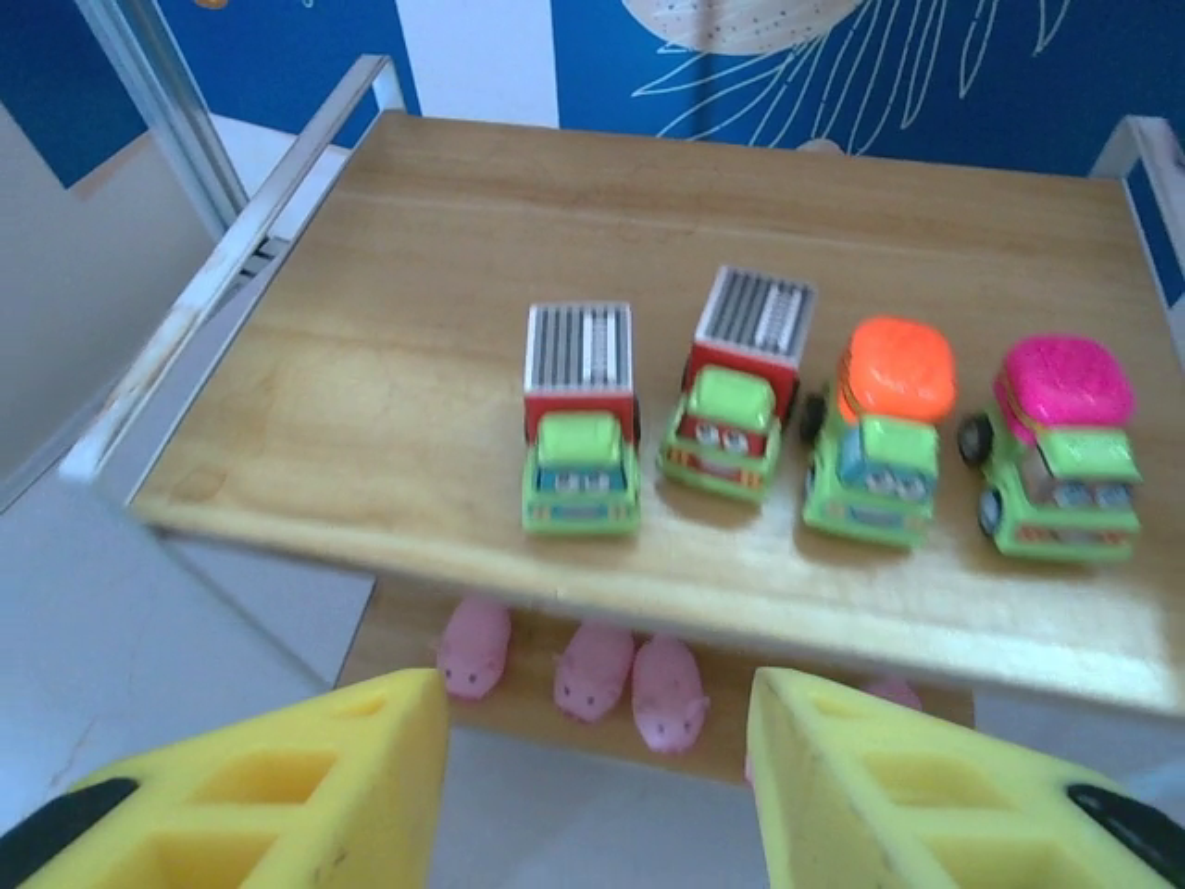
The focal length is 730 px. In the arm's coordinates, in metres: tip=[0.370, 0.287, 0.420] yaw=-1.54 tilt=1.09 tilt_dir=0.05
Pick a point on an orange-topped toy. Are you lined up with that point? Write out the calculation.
Orange-topped toy: at (871, 425)
Where the gripper would land if lowered straight down: (603, 804)
Error right in the image ≈ 0.063 m
Error up in the image ≈ 0.076 m
Image right, in the arm's axes = (cos(yaw), sin(yaw)) = (cos(-1.54), sin(-1.54)) = (0.031, -1.000)
Image up, in the arm's axes = (-sin(yaw), cos(yaw)) = (1.000, 0.031)
Move = error right * image right + error up * image up = 0.063 * (0.031, -1.000) + 0.076 * (1.000, 0.031) = (0.078, -0.061) m
Goal = tip + move = (0.370, 0.287) + (0.078, -0.061) = (0.448, 0.226) m
Length of the move = sqrt(0.078^2 + (-0.061)^2) = 0.099 m
Lined up (within 0.02 m)? 0.099 >= 0.02, so no
